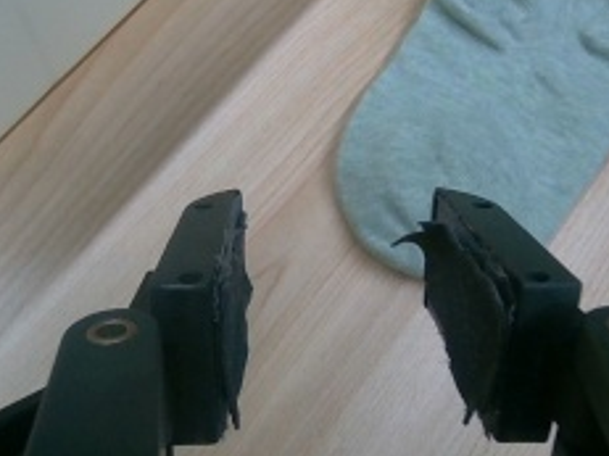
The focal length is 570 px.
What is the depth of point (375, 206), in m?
0.181
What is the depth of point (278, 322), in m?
0.175
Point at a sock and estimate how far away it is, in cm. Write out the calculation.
Location: (502, 98)
Edge pixels: (412, 32), (604, 157)
Apparent size = √((604 − 412)² + (157 − 32)²) = 229 px
Actual size ≈ 8.1 cm
Depth = focal length × actual size / apparent size = 570 × 8.1 / 229 = 20.2 cm
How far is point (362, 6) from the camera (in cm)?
20.3
